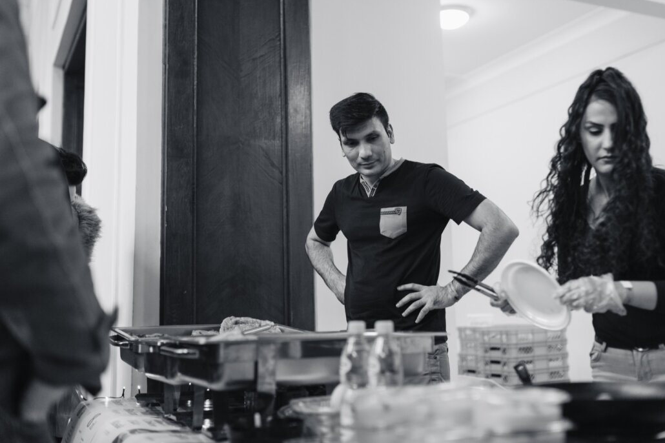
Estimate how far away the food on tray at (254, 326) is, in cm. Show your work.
Edges: (218, 331), (282, 330)
True size ~ 16.9 cm
Size in pixels = sqrt((282 - 218)**2 + (331 - 330)**2) = 64 px
Focal length ~ 700 px
Distance from the camera = focal length * true size / size in pixels = 700 * 16.9 / 64 = 184.8 cm
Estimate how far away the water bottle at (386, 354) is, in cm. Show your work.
Edges: (386, 320), (386, 387)
True size ~ 10.6 cm
Size in pixels = 387 - 320 = 67 px
Distance from the camera = focal length * true size / size in pixels = 700 * 10.6 / 67 = 110.7 cm
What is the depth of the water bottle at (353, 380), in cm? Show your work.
Edges: (354, 320), (351, 426)
True size ~ 17.0 cm
Size in pixels = sqrt((354 - 351)**2 + (426 - 320)**2) = 106 px
Distance from the camera = focal length * true size / size in pixels = 700 * 17.0 / 106 = 112.3 cm
